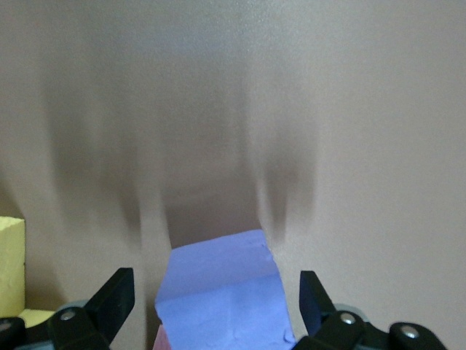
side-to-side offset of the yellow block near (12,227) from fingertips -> left 0.120 meters
